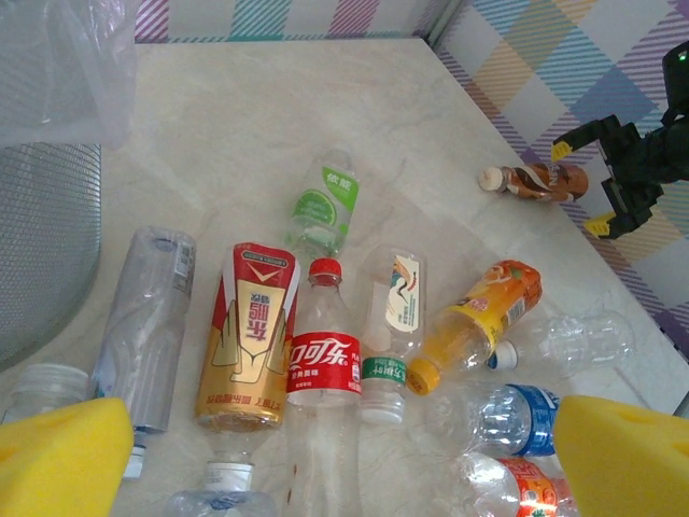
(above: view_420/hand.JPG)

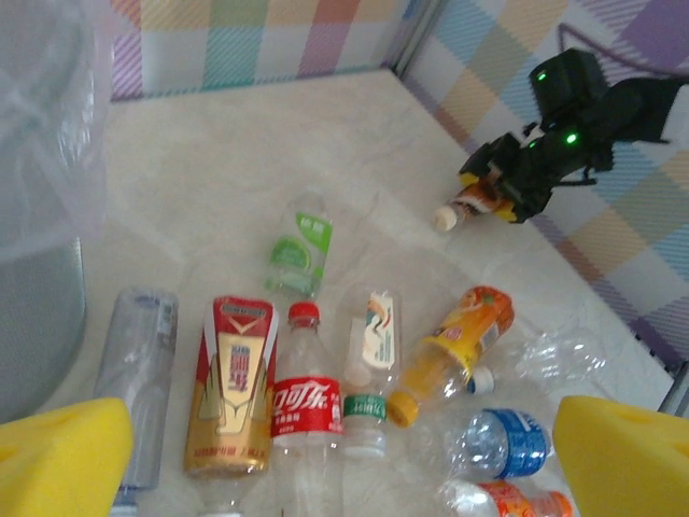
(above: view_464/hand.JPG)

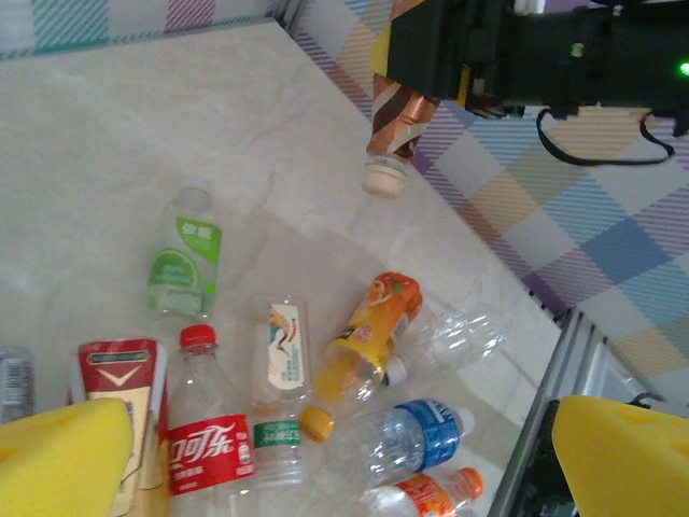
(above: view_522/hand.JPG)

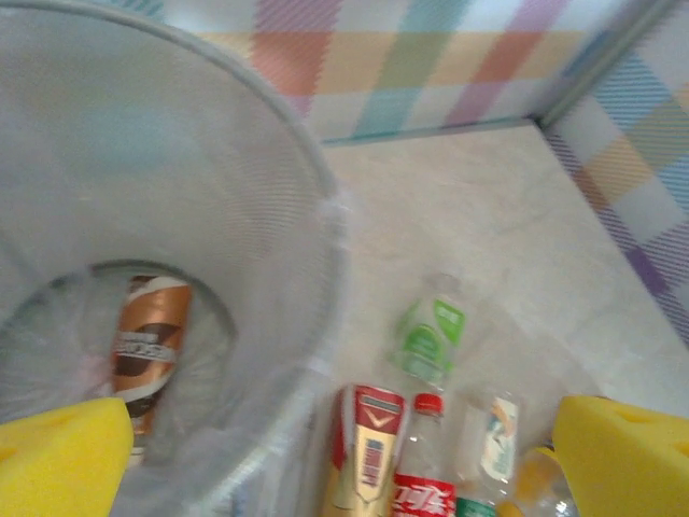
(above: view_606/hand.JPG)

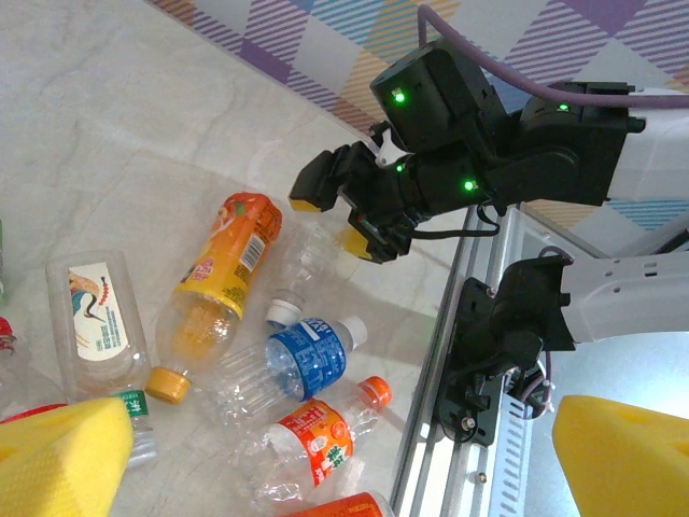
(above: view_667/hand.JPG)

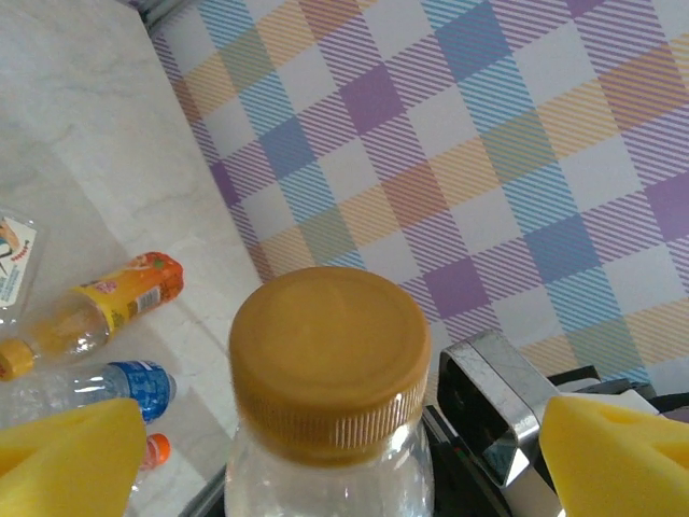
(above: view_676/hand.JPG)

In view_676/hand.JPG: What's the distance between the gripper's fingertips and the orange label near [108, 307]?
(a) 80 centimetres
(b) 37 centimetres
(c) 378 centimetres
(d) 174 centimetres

(b)

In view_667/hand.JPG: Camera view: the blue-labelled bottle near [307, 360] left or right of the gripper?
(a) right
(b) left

(b)

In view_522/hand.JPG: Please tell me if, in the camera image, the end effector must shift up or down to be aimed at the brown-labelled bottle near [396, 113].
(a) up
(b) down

(a)

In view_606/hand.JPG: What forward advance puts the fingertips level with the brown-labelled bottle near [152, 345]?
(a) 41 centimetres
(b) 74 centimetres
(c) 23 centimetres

(c)

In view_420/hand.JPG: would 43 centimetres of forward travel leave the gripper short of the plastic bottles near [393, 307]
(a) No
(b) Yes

(a)

